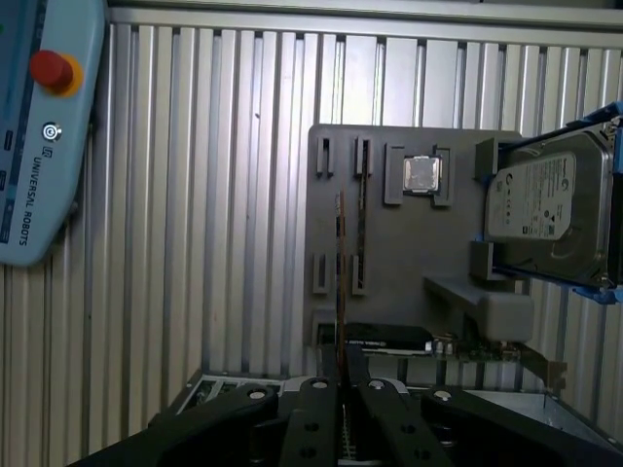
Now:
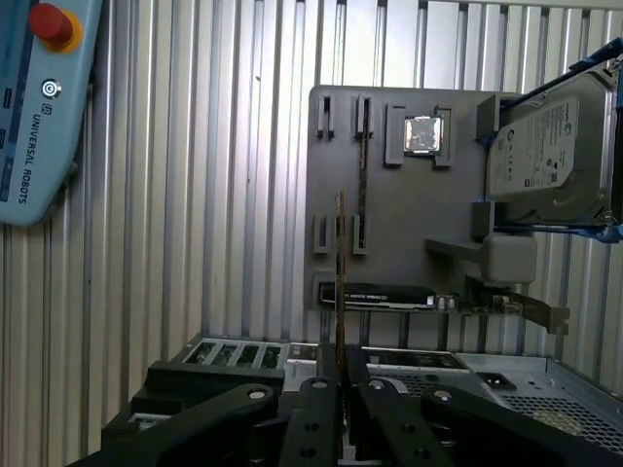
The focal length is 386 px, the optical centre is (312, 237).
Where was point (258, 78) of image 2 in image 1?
[257, 115]
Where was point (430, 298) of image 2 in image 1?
[428, 343]
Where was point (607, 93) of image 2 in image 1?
[604, 156]
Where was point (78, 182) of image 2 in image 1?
[78, 221]
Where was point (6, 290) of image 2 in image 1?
[7, 325]
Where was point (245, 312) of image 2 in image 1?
[245, 348]
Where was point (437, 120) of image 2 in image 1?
[436, 160]
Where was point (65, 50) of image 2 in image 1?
[66, 94]
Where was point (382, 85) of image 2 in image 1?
[381, 122]
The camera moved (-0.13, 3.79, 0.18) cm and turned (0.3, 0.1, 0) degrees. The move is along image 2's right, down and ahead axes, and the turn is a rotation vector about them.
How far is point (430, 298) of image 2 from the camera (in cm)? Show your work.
Same point in image 1: (428, 343)
Lens distortion: small
With the camera's turn undone = (428, 343) rotated by (-0.3, -0.1, 0) degrees = (427, 345)
Shift in y = 345 − 298 = 47 px
Pixels from centre = 345 − 237 = 108 px
Depth = (focal length × move down − pixels from centre × move ahead) / shift = (386 × 3.79 − 108 × 0.18) / 47 = (1462.94 − 19.44) / 47 = 1443.5 / 47 = 30.7 cm
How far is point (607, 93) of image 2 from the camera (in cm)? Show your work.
Same point in image 1: (604, 156)
Lens distortion: small
With the camera's turn undone = (604, 156) rotated by (-0.3, -0.1, 0) degrees = (603, 158)
Shift in y = 158 − 93 = 65 px
Pixels from centre = 158 − 237 = -79 px
Depth = (focal length × move down − pixels from centre × move ahead) / shift = (386 × 3.79 − (-79) × 0.18) / 65 = (1462.94 − (-14.22)) / 65 = 1477.16 / 65 = 22.7 cm
